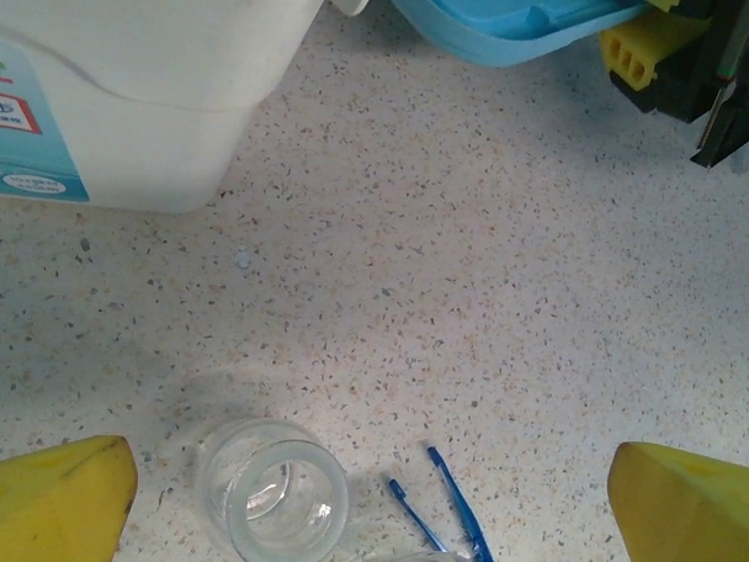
Bucketing x into two bins where bin 0 is the right half, which does the part of the white bin at (112, 100) fall in, column 1 or column 0?
=> column 1
Which side, right or left, should the arm veer to deliberately nudge the white bin at (112, 100)?
=> left
Gripper's leading side when heading for the blue tweezers at (482, 556), camera view: right or left?
=> right
